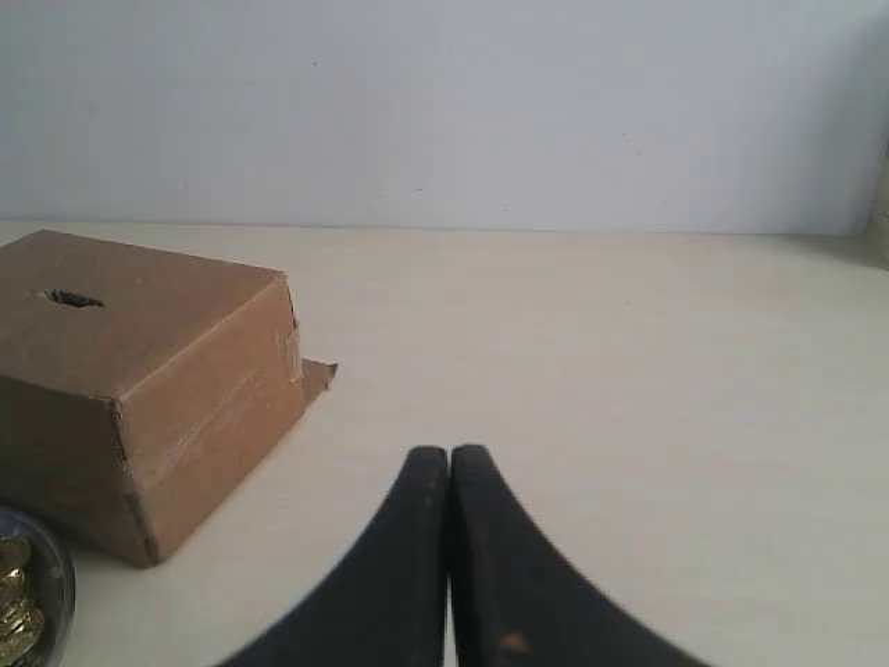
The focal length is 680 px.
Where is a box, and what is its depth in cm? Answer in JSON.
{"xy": [154, 374], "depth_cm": 30.7}
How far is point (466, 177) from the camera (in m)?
0.653
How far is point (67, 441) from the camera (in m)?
0.312
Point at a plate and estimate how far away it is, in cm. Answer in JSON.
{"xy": [57, 582], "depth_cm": 32.0}
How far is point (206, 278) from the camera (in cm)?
38.1
